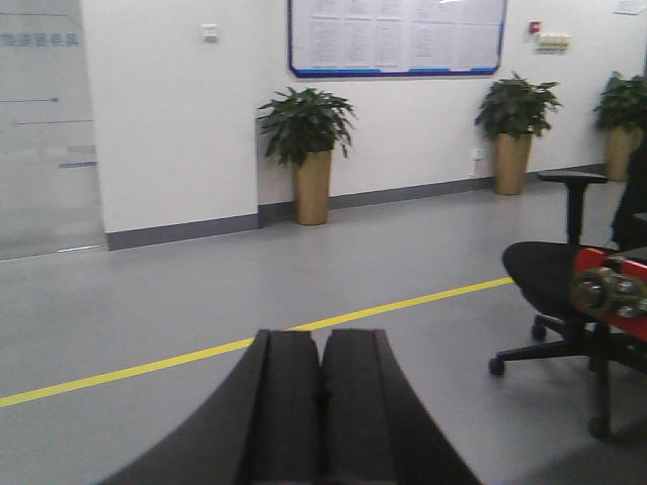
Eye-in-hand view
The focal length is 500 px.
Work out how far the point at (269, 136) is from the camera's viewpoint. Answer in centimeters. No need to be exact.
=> approximately 337 cm
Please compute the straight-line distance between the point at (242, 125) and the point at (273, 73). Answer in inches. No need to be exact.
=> approximately 18 in
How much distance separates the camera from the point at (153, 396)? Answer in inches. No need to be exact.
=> approximately 65 in
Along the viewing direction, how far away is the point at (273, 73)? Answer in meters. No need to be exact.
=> approximately 3.35 m
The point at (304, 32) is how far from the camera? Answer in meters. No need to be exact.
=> approximately 3.34 m
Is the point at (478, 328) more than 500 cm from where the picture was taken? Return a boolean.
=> false
